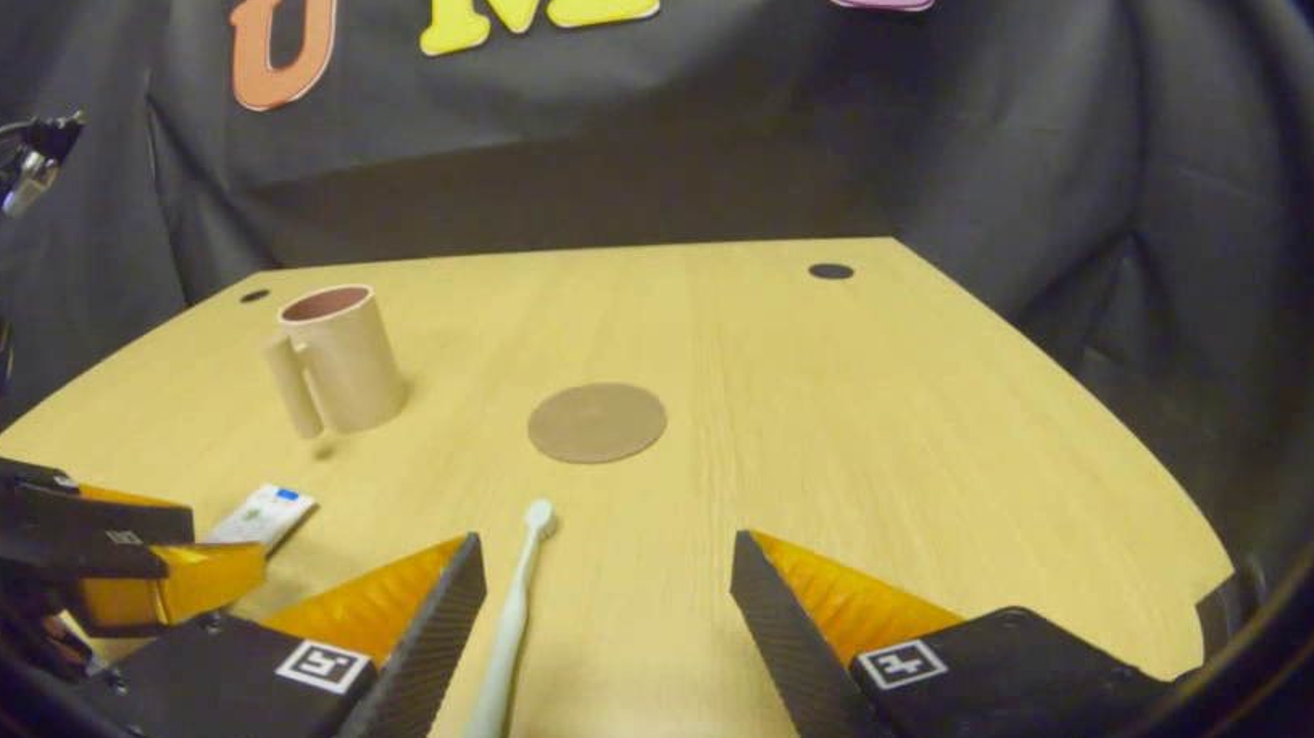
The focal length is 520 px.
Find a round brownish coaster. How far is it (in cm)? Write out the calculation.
Position in the image: (597, 422)
Endpoints: (528, 423), (665, 423)
Size in the image = 665 - 528 = 137 px
Actual size ≈ 9.3 cm
Depth = focal length · actual size / size in the image = 520 · 9.3 / 137 = 35.3 cm
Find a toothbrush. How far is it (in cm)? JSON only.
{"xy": [497, 680], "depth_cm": 14.8}
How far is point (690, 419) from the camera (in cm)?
33.3
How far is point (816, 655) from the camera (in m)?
0.075
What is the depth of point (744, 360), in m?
0.398
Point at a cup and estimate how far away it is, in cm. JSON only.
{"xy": [331, 350], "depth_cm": 31.8}
